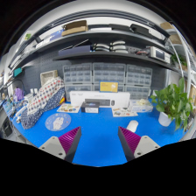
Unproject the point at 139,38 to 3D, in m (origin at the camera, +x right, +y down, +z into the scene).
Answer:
(0.389, -0.553, 0.465)

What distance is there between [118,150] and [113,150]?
0.087 ft

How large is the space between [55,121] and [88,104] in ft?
0.963

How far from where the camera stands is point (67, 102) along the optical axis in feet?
2.568

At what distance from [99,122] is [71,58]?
59.6 cm

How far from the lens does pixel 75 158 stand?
0.252 m

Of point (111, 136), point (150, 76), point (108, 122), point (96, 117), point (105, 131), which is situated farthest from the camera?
point (150, 76)

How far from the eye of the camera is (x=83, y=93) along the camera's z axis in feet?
2.125

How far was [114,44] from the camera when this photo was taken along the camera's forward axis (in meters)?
0.493

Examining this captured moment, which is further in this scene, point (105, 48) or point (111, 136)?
point (105, 48)

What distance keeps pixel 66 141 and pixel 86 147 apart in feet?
0.964

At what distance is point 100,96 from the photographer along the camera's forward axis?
2.104 ft

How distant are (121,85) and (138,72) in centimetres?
20.7

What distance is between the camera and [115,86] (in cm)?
59.6

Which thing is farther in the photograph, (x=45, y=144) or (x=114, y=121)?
(x=114, y=121)

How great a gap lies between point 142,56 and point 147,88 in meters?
0.347

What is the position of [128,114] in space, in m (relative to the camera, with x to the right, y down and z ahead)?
(0.240, 0.132, 0.572)

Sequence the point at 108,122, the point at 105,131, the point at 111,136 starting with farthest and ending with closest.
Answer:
the point at 108,122
the point at 105,131
the point at 111,136

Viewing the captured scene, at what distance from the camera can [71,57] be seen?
0.525 meters

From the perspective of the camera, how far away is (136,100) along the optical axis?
2.145 feet

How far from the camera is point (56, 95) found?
25.78 inches

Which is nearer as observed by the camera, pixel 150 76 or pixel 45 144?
pixel 45 144

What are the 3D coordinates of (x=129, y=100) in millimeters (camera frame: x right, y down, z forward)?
(282, 29, 641)
